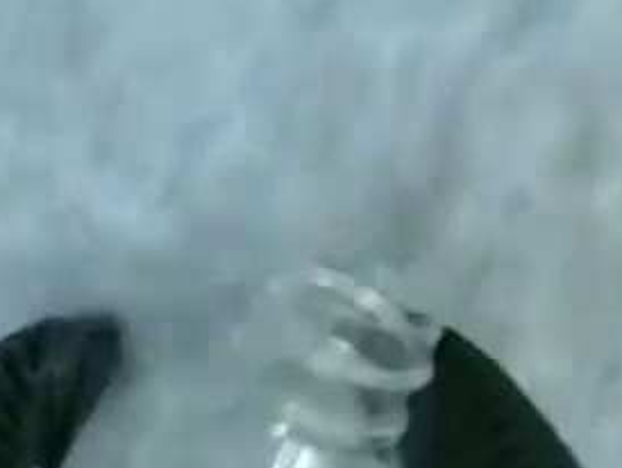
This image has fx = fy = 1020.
Is pixel (502, 80) in excess of 11 inches from the lens? -> No
Taking depth into account, what's the distance between pixel (241, 428) and pixel (502, 80)? -> 2.0 inches
What is the depth value of pixel (573, 146)? -> 4.5 inches
Please estimate how far pixel (457, 69) lies from pixel (200, 394). -> 1.9 inches
Please estimate how far pixel (573, 146) lies from pixel (273, 441). -> 1.9 inches
